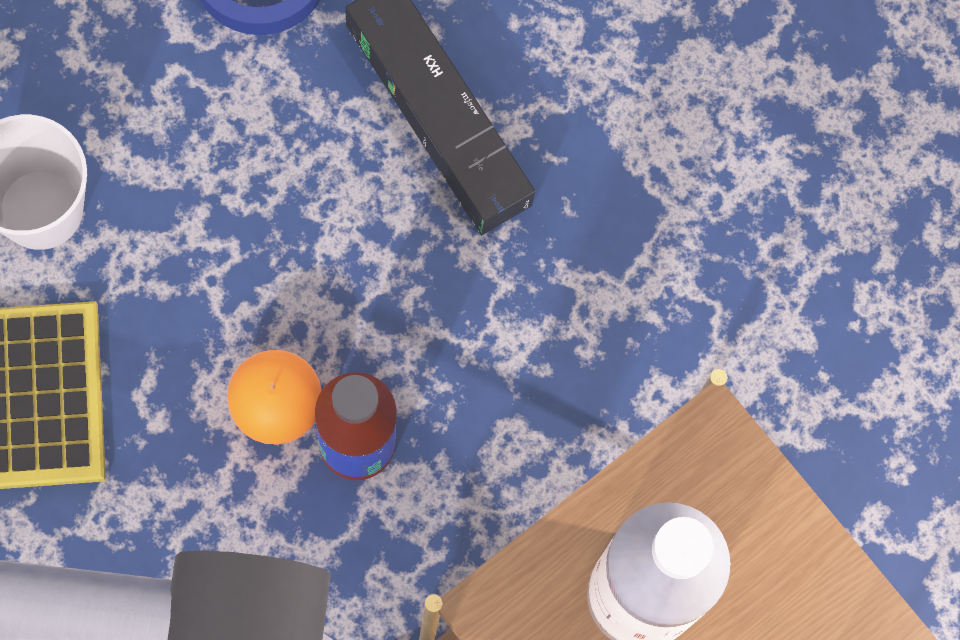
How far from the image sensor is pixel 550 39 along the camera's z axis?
176.3 cm

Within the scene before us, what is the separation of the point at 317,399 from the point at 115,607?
1.817 ft

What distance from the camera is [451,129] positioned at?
5.579 feet

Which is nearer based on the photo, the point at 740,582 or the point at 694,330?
the point at 740,582

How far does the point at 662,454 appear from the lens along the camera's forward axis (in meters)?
1.41

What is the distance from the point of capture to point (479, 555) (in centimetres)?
166.8

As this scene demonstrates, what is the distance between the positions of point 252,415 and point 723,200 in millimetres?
388

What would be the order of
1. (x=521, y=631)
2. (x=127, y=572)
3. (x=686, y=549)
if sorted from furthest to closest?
(x=127, y=572)
(x=521, y=631)
(x=686, y=549)

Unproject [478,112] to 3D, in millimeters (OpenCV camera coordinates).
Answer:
(-1, -151, 1704)

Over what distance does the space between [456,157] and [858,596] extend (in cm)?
48.1

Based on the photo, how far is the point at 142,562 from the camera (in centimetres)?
165.7

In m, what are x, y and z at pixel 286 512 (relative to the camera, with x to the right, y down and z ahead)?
(-0.138, 0.137, 1.669)

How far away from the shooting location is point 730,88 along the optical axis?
1.76 m

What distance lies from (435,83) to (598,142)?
133mm

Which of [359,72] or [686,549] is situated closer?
[686,549]

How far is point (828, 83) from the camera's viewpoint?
5.787 feet

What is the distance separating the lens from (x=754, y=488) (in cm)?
140.2

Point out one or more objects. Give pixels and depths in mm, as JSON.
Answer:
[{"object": "box", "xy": [441, 110], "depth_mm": 1704}]
